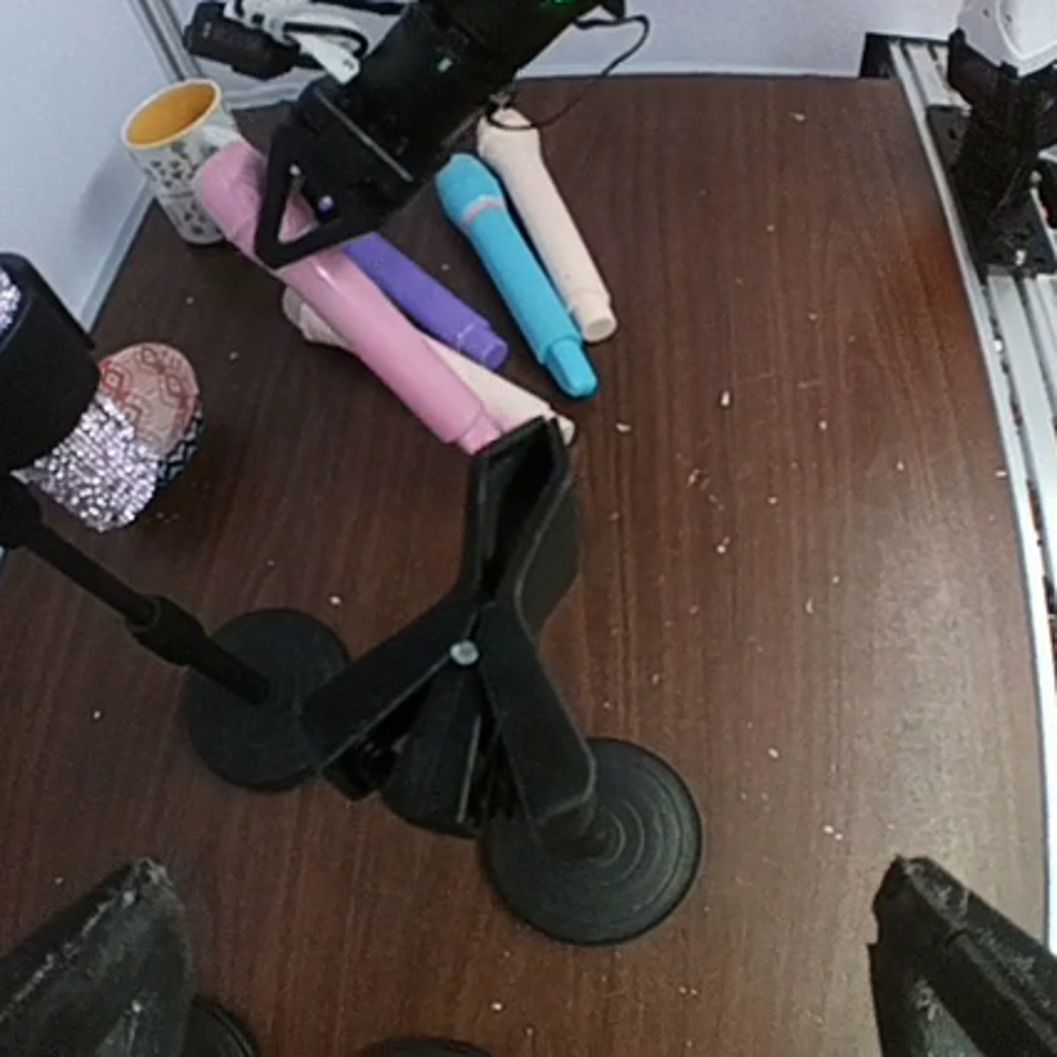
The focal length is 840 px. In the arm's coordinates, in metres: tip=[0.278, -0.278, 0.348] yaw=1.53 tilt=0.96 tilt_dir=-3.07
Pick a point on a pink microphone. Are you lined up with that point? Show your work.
Pink microphone: pixel (327, 279)
Going straight down, the gripper lands at: (639, 921)
Gap right in the picture: about -0.134 m
Gap up in the picture: about 0.295 m
Picture right, in the arm's axes = (cos(yaw), sin(yaw)) = (cos(1.53), sin(1.53)) = (0.041, 0.999)
Picture up, in the arm's axes = (-sin(yaw), cos(yaw)) = (-0.999, 0.041)
Move = gap right * picture right + gap up * picture up = -0.134 * (0.041, 0.999) + 0.295 * (-0.999, 0.041) = (-0.300, -0.122) m
Target = tip + move = (0.278, -0.278) + (-0.300, -0.122) = (-0.022, -0.400) m
Length of the move = sqrt((-0.300)^2 + (-0.122)^2) = 0.324 m
Lined up (within 0.02 m)? 0.324 >= 0.02, so no
